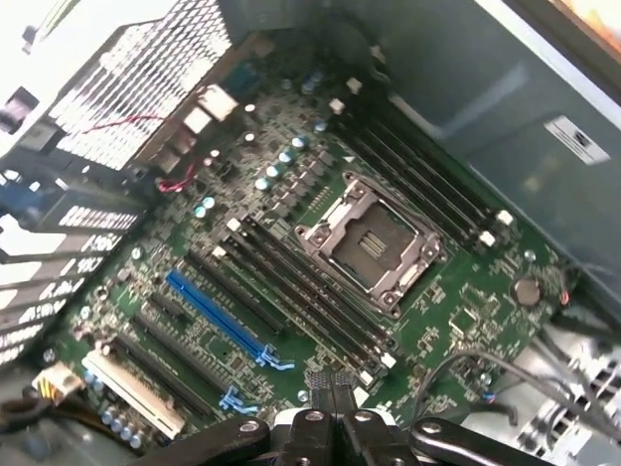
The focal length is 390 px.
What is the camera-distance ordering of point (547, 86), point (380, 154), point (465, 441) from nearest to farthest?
point (465, 441)
point (547, 86)
point (380, 154)

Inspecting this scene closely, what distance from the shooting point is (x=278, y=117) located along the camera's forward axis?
30.3 cm

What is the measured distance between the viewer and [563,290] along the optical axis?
290 mm

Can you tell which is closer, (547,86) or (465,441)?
(465,441)

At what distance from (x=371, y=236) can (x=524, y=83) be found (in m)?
0.146

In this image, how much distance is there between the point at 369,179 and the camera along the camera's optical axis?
29.9 cm

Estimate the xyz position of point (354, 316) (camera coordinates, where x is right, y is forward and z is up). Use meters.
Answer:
(0.033, 0.298, -0.064)

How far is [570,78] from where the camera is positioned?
0.513 feet

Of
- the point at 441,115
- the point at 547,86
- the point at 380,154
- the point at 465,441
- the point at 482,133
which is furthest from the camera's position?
the point at 380,154

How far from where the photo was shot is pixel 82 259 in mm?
266

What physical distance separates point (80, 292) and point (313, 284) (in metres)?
0.178

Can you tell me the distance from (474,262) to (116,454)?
30.5 cm

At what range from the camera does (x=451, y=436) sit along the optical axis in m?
0.088

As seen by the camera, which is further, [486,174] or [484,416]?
[484,416]

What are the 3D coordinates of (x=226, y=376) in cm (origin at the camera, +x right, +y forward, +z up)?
(-6.5, 29.7, -11.0)

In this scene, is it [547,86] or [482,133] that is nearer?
[547,86]

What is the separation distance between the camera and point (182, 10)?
0.198 meters

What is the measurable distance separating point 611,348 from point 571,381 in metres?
0.042

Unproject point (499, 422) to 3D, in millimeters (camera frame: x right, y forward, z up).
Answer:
(155, 315, -156)

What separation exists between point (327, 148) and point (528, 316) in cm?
20.5

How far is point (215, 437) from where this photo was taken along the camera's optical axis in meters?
0.085

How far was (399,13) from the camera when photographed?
21.6cm

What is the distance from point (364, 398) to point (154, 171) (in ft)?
0.767
